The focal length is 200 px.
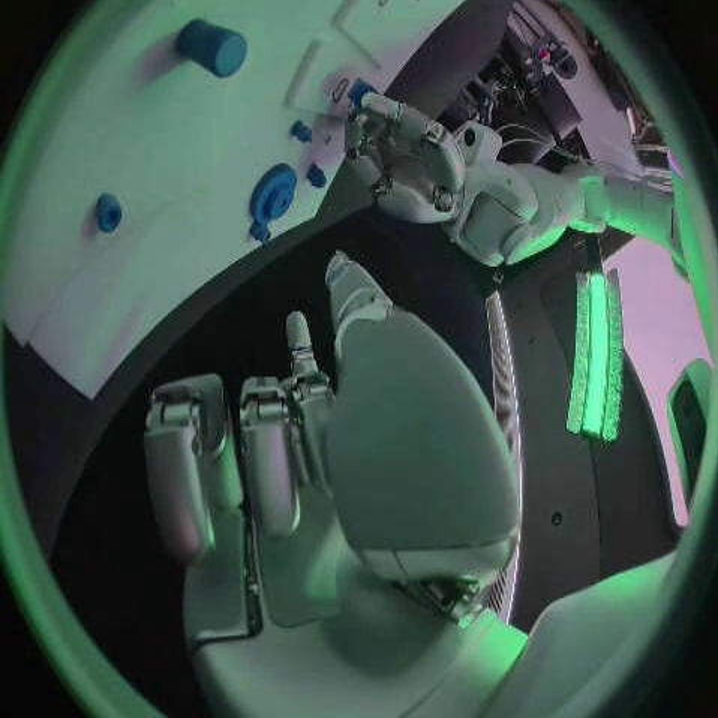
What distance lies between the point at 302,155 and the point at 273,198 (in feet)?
0.187

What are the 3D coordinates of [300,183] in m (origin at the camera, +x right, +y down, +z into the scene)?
(-0.077, -0.187, 0.223)

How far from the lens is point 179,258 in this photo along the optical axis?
126mm

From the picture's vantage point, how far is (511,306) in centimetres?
188.2

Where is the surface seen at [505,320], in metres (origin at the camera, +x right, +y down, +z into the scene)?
(1.615, -0.341, 1.863)

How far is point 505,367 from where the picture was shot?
1554mm

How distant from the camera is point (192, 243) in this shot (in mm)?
131

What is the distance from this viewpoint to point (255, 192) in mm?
160

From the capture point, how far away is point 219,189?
120 millimetres

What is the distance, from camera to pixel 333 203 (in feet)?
1.291

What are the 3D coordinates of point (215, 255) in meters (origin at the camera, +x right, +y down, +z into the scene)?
(-0.155, -0.090, 0.174)

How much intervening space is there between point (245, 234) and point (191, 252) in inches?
3.03

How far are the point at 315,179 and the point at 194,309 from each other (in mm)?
210

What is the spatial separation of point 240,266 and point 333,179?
19.8cm

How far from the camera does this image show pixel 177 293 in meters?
0.150

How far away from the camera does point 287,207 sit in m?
0.202
